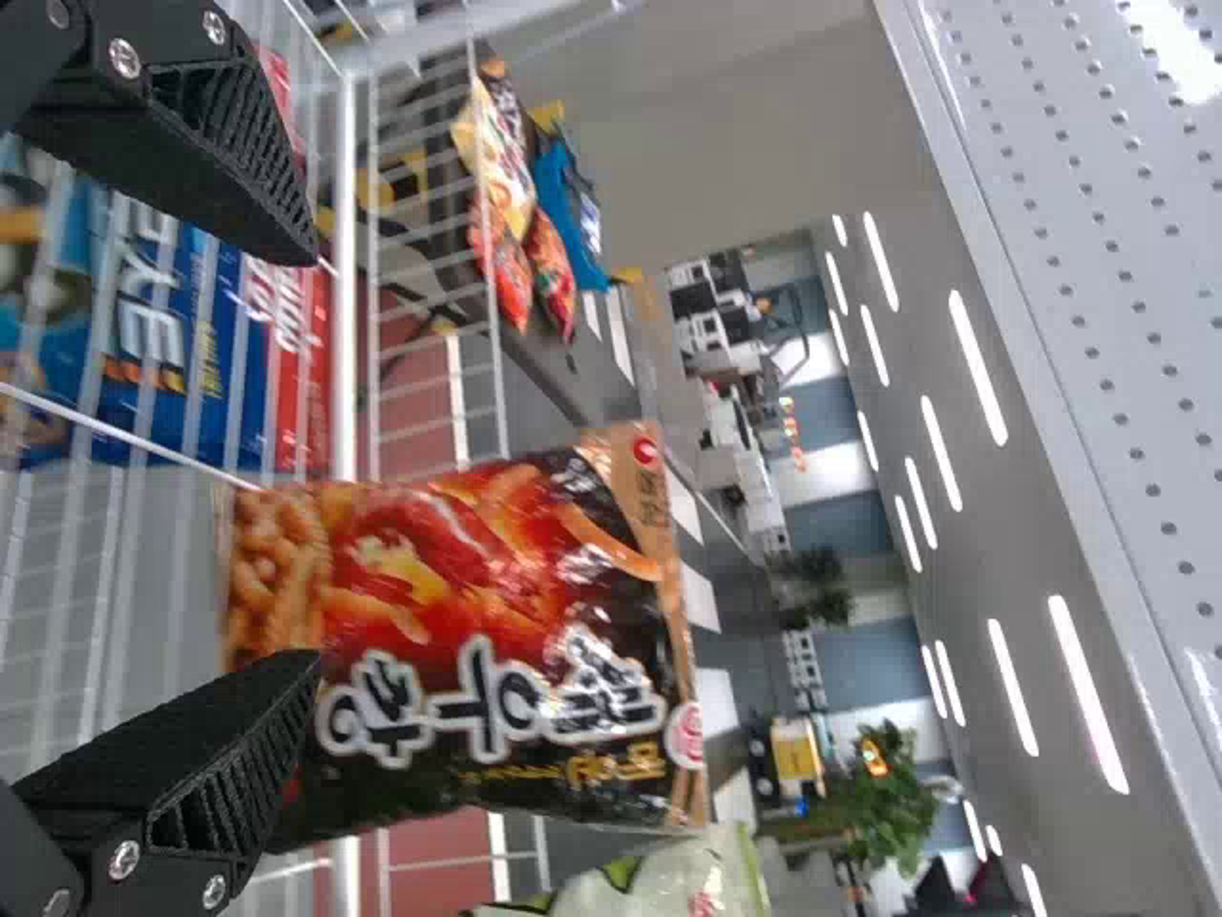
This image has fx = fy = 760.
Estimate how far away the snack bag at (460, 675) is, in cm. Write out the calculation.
Actual size: about 12.8 cm
Opposite edges: (433, 480), (478, 803)
Size in the image = sqrt((478 - 433)^2 + (803 - 480)^2) = 326 px
Depth = focal length * actual size / size in the image = 760 * 12.8 / 326 = 29.8 cm
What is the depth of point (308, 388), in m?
0.431
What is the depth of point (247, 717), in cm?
12.9
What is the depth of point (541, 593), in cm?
29.6
